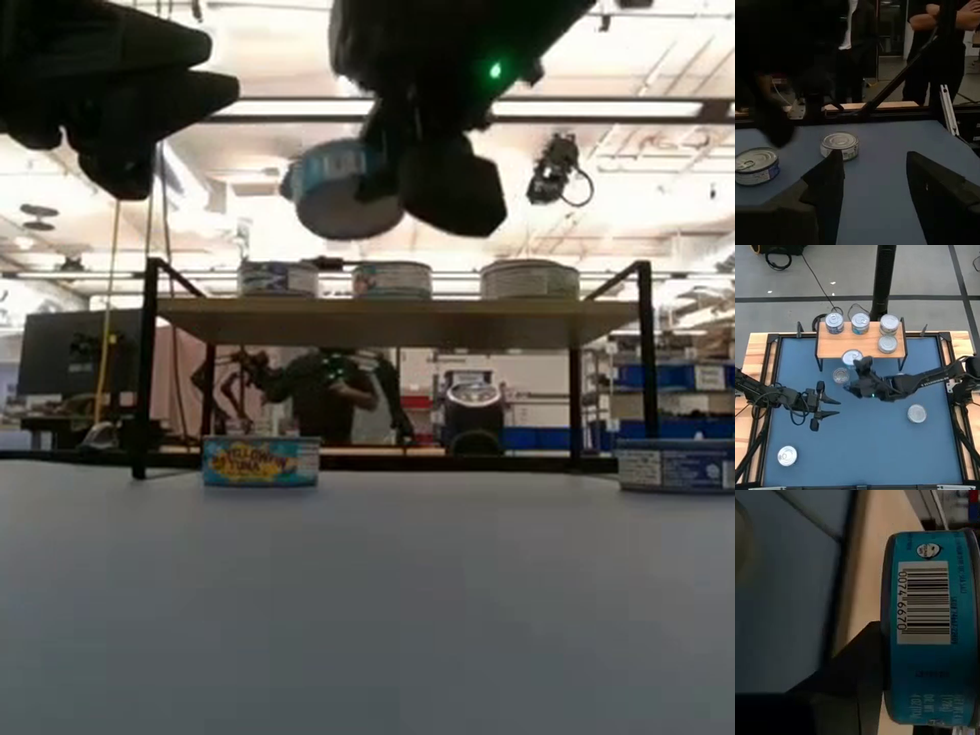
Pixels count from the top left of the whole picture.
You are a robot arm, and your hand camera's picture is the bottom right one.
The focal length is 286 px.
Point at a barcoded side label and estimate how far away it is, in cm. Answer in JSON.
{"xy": [925, 608], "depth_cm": 9.1}
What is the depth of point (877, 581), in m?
0.245
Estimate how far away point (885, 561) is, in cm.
10.1
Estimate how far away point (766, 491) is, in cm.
31.5
